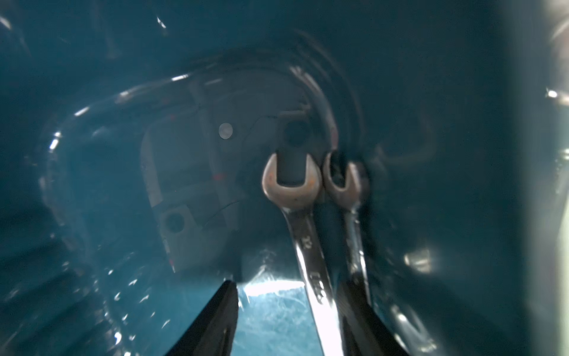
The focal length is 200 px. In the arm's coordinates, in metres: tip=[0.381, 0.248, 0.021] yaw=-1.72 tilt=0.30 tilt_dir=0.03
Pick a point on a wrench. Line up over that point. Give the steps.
Wrench: pixel (295, 199)
Spot straight below the gripper: (285, 289)
Error right in the image: about 0.005 m
Error up in the image: about 0.042 m
Image right, in the arm's axes = (cos(yaw), sin(yaw)) = (cos(-1.72), sin(-1.72)) = (-0.149, -0.989)
Image up, in the arm's axes = (-sin(yaw), cos(yaw)) = (0.989, -0.149)
Move = error right * image right + error up * image up = 0.005 * (-0.149, -0.989) + 0.042 * (0.989, -0.149) = (0.041, -0.011) m
New position = tip + move = (0.381, 0.248) + (0.041, -0.011) = (0.422, 0.237) m
Length of the move = sqrt(0.041^2 + (-0.011)^2) = 0.042 m
Lined up before moving (within 0.02 m)? 0.042 >= 0.02, so no
